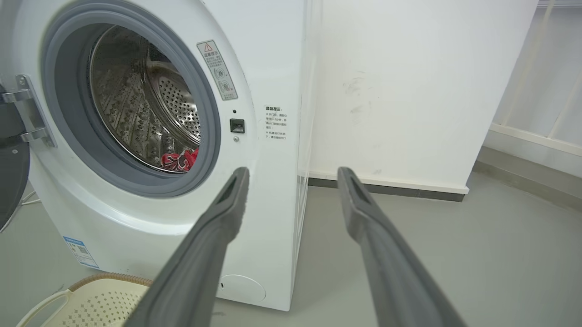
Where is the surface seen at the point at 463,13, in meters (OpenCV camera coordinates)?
(0.570, -0.487, 0.706)

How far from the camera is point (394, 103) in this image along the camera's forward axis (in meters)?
0.863

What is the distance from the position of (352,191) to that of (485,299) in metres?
0.798

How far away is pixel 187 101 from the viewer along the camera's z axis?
0.763 m

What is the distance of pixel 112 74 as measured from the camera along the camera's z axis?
0.608m

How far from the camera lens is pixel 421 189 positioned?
97.5cm

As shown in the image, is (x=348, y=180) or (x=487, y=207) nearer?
(x=348, y=180)

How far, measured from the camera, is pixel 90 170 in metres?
0.457

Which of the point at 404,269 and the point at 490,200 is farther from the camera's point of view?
the point at 490,200

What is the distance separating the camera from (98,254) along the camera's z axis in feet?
1.863

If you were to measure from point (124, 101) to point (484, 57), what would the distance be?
3.905 feet

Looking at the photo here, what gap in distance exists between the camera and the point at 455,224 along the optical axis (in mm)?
853

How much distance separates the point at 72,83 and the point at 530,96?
1842 mm

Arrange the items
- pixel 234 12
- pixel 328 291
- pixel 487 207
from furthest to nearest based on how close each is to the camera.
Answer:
pixel 487 207 → pixel 328 291 → pixel 234 12

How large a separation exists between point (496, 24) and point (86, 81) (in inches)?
46.29

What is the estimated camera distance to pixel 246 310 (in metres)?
0.560

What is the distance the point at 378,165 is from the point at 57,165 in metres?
1.032

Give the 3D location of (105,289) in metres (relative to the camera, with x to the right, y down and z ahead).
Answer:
(-0.409, 0.285, 0.475)

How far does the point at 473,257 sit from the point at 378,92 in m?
0.654

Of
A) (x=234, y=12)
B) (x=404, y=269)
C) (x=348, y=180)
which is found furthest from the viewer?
(x=234, y=12)

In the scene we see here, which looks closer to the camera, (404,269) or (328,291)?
(404,269)

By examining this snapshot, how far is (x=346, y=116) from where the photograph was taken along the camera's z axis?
0.916 meters

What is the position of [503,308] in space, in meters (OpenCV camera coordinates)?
(0.567, 0.393, 0.557)
